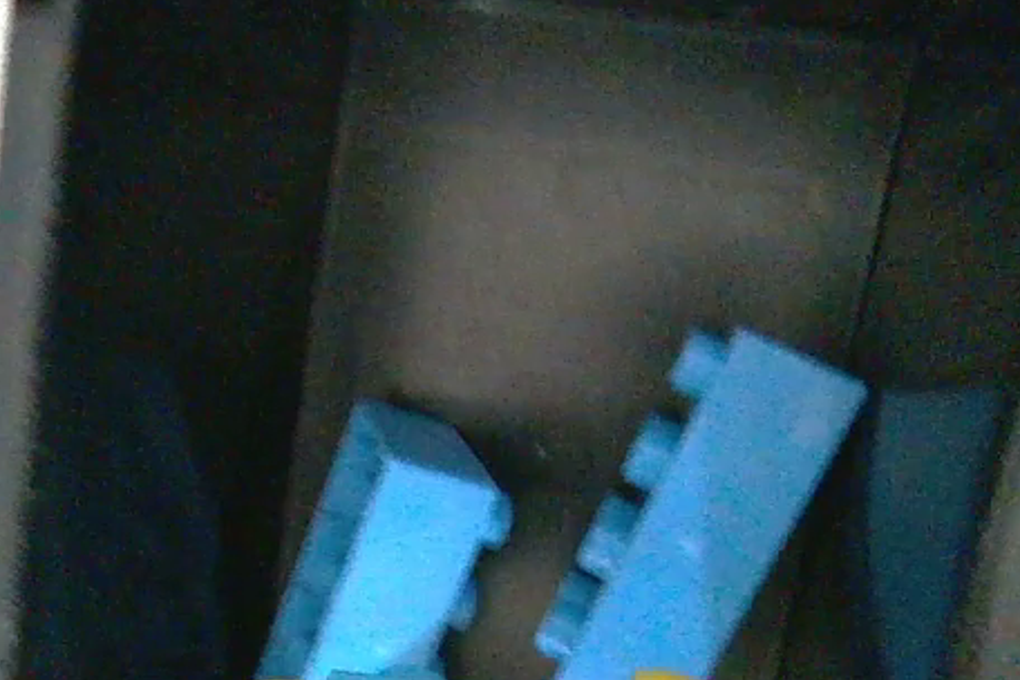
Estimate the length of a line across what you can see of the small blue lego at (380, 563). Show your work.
Real size: about 3.1 cm
Opposite edges: (308, 537), (473, 598)
Apparent size = sqrt((473 - 308)^2 + (598 - 537)^2) = 176 px
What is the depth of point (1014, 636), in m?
0.079
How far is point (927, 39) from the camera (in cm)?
13.6
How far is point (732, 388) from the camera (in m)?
0.127
